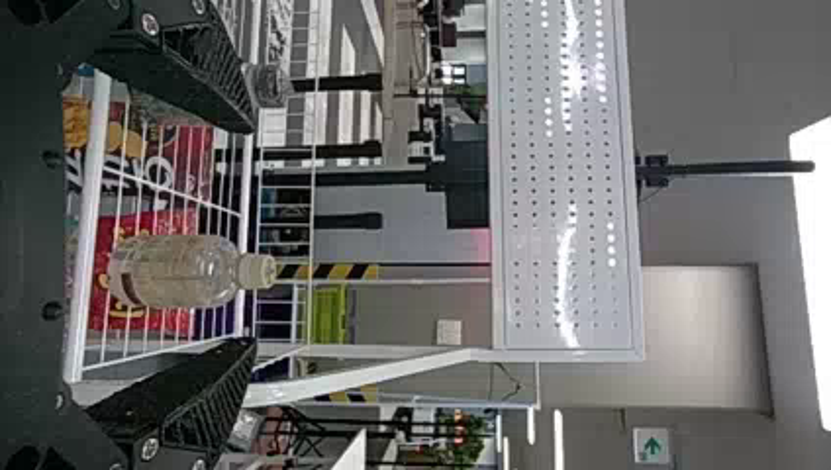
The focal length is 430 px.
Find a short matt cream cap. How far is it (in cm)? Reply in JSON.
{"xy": [257, 271], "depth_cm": 35.9}
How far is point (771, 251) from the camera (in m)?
1.99
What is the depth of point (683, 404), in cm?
199.6
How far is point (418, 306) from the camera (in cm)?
217.8
